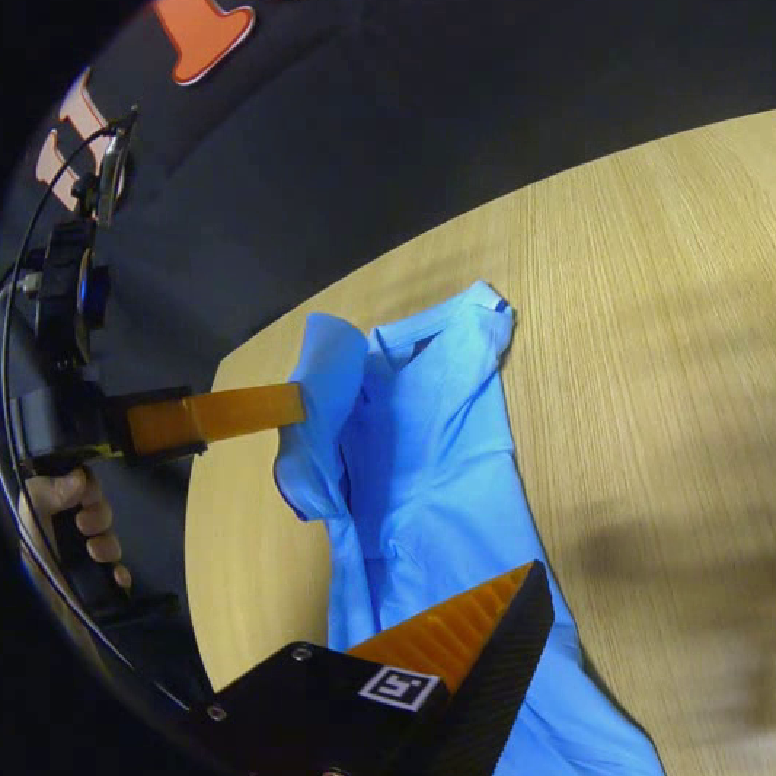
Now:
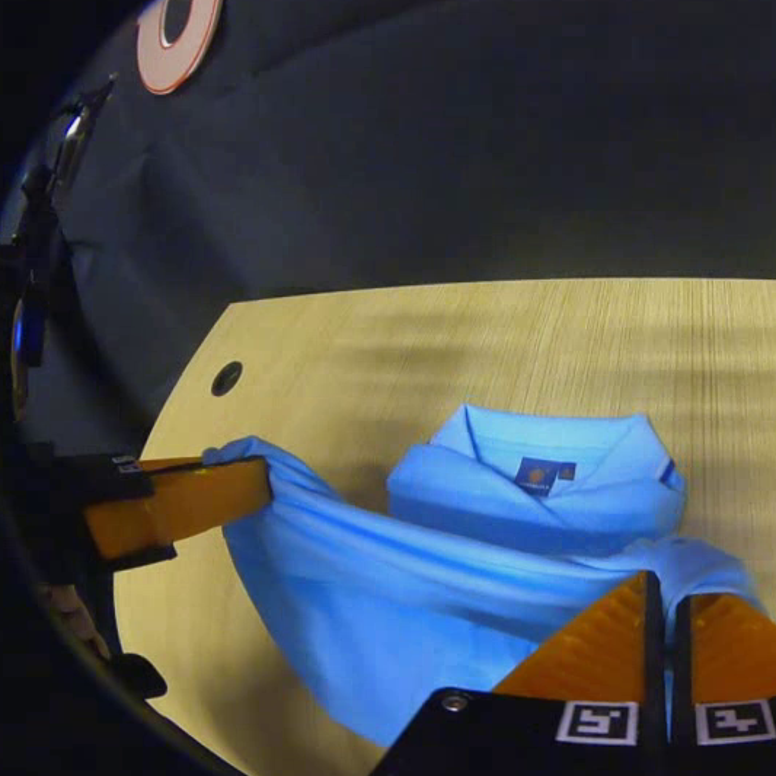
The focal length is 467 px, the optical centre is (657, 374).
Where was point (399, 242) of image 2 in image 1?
[312, 249]
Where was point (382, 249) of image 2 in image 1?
[303, 260]
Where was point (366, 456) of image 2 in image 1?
hidden
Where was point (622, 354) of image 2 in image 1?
[474, 256]
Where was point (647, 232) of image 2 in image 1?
[461, 169]
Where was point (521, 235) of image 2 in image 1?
[385, 208]
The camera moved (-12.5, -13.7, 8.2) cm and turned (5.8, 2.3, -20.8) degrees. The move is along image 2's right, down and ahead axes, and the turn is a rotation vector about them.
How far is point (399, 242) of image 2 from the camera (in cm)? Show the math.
Same point in image 1: (312, 249)
Lens distortion: too large to triangulate
Estimated depth ~ 37.3 cm
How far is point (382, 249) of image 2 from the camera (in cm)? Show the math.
Same point in image 1: (303, 260)
Lens distortion: too large to triangulate
Estimated depth ~ 37.9 cm
